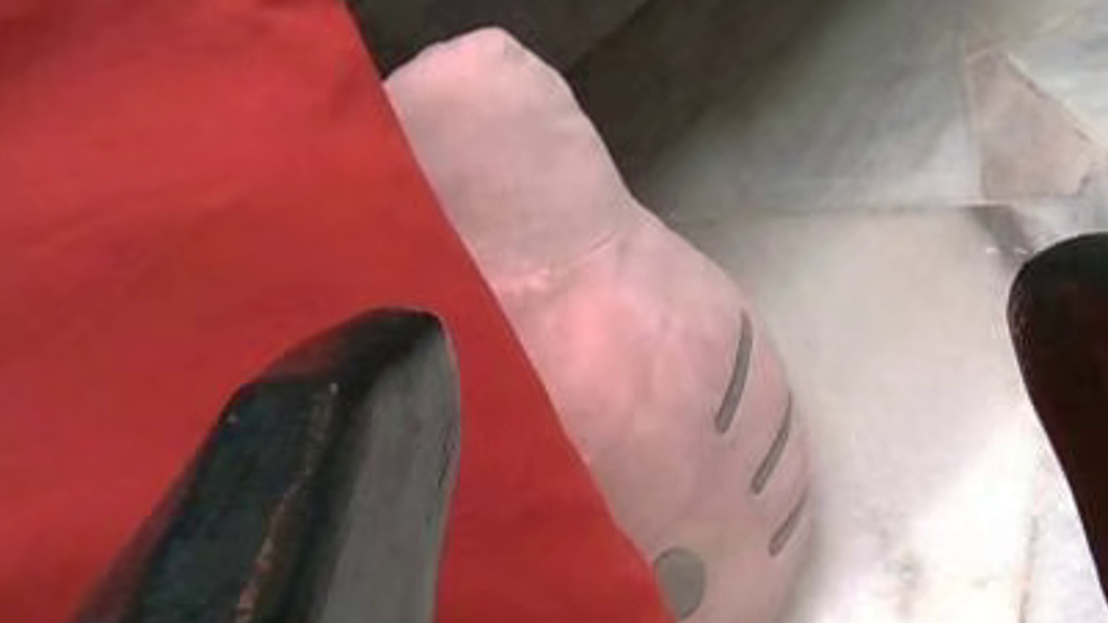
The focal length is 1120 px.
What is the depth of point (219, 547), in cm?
6.3
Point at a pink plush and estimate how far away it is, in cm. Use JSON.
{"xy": [638, 326], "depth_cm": 49.0}
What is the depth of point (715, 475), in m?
0.52
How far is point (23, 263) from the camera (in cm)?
29.3
